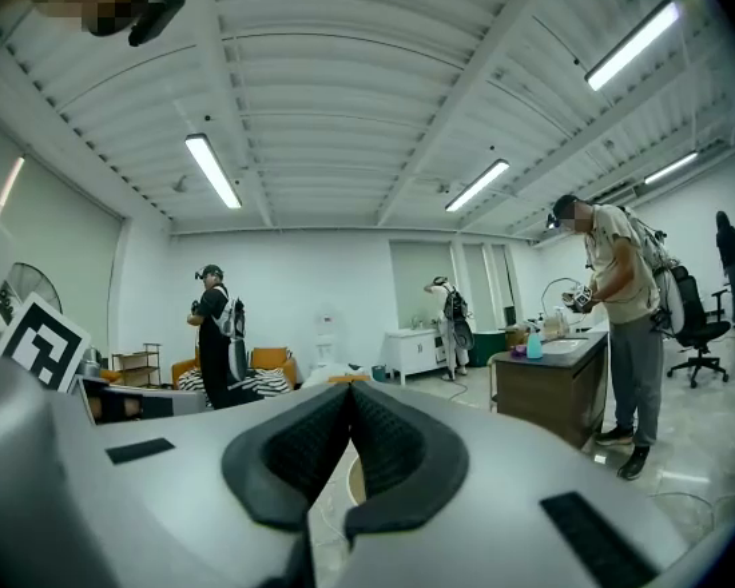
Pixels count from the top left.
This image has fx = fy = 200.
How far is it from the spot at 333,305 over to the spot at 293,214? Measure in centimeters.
166.9
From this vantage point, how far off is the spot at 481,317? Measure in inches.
164.4
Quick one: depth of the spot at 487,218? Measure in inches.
151.0
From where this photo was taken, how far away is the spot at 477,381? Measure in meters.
2.585
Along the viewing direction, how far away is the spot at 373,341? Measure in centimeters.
331.4
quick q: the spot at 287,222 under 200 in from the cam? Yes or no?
Yes
